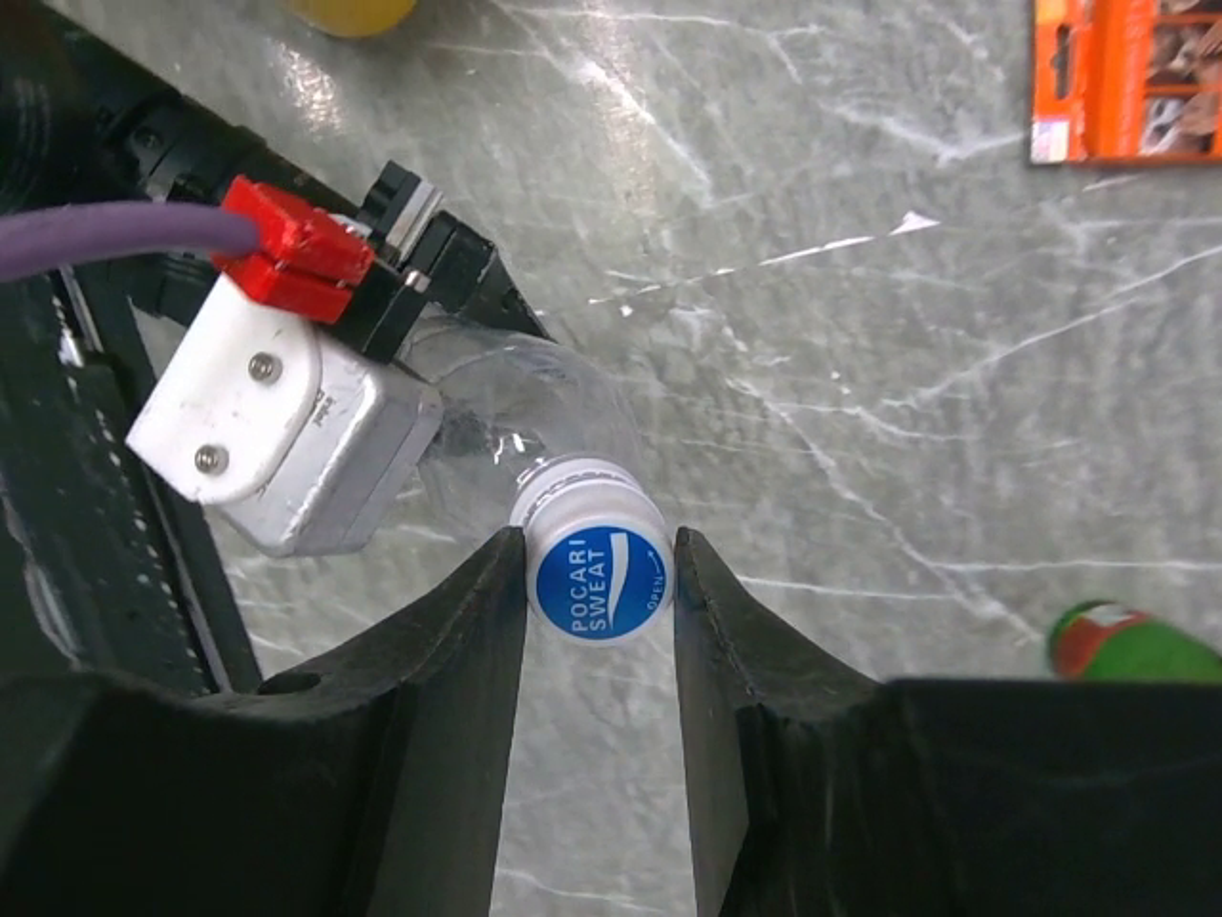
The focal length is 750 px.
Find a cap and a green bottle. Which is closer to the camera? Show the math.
Cap: pixel (600, 554), depth ≈ 13.9 cm
Green bottle: pixel (1104, 640), depth ≈ 41.4 cm
Compare the depths: 13.9 < 41.4
Answer: cap
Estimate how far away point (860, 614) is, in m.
0.448
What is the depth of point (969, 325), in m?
0.416
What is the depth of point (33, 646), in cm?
42.2
